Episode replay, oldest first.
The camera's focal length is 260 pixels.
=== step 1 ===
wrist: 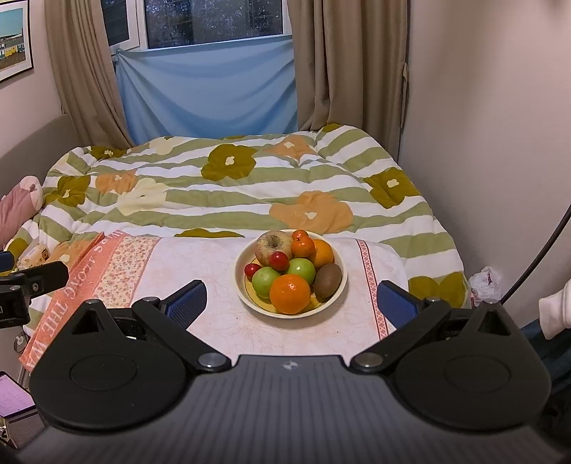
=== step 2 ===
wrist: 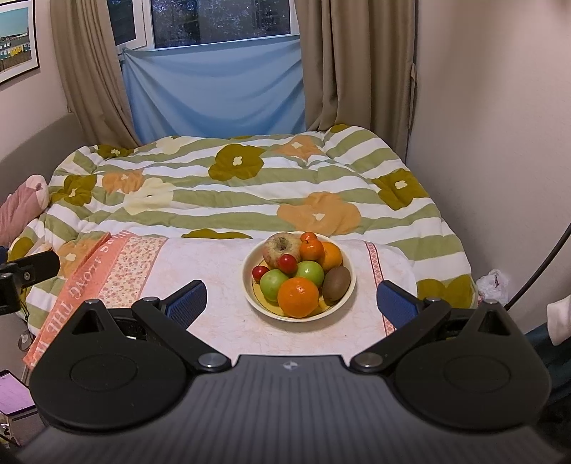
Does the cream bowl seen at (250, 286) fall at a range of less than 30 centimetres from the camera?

No

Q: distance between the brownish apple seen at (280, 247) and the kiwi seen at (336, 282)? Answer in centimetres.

Roughly 11.4 centimetres

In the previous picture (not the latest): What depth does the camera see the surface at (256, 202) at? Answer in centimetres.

Roughly 96.1 centimetres

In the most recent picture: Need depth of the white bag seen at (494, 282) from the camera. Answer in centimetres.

Roughly 70.0 centimetres

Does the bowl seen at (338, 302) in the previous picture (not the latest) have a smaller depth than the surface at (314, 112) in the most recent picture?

Yes

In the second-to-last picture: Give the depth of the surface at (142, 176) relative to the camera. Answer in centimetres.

Roughly 110.2 centimetres

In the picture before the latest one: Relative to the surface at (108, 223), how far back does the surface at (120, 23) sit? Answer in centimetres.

Roughly 16.7 centimetres

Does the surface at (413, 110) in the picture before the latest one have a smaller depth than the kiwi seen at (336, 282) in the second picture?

No

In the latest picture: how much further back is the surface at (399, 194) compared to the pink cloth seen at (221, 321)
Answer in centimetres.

Roughly 54.1 centimetres

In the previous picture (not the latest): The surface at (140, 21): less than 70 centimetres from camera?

No

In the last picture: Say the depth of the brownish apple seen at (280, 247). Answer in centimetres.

Roughly 45.8 centimetres

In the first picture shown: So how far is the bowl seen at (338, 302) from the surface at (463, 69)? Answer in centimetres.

Roughly 101.5 centimetres

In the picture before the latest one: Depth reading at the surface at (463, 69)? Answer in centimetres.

Roughly 76.6 centimetres

